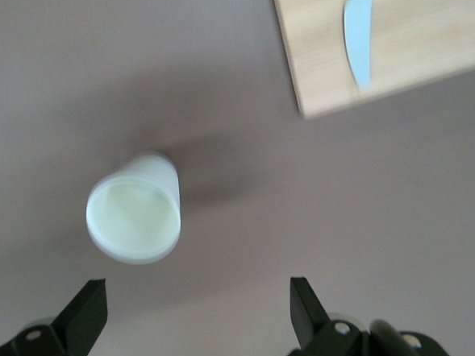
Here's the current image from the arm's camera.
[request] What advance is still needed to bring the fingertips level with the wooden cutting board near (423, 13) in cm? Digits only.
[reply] 11.7
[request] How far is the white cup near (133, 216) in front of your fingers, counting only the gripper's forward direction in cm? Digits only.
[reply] 14.0
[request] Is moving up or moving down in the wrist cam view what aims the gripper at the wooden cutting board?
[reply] up
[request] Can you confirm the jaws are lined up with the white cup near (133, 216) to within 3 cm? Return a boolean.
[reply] false
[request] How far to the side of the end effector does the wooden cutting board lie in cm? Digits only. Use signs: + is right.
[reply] 18.5
